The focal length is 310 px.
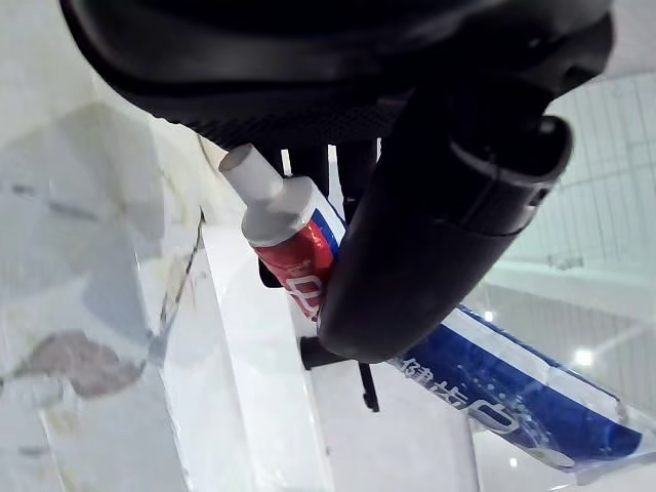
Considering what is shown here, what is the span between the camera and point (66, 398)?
12.9cm

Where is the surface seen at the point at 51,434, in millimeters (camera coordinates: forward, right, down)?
(128, -123, 73)

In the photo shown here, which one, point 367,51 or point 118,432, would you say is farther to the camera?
point 118,432

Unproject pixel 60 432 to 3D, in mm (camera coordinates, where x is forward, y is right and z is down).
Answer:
(129, -119, 73)

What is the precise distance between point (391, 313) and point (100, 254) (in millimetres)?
134

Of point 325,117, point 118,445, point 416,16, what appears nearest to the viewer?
point 416,16

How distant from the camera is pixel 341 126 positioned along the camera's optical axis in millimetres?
66

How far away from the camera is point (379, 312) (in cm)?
6.4

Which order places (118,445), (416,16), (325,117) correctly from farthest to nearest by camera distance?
1. (118,445)
2. (325,117)
3. (416,16)

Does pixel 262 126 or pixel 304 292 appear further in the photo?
pixel 304 292

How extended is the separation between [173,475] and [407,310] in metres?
0.145

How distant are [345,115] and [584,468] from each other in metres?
0.128

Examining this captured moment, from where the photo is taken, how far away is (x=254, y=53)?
43mm

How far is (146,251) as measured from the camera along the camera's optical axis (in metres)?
0.145

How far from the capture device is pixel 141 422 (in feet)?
0.446

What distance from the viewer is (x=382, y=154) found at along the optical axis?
2.08 inches

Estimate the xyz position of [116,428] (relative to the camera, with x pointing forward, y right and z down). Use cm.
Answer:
(13.3, -9.8, 7.3)

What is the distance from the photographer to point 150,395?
0.138 m

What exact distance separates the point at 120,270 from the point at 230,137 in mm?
103

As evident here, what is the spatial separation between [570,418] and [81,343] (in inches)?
7.29

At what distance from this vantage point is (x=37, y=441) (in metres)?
0.127

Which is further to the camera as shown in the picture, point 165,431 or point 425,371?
point 165,431
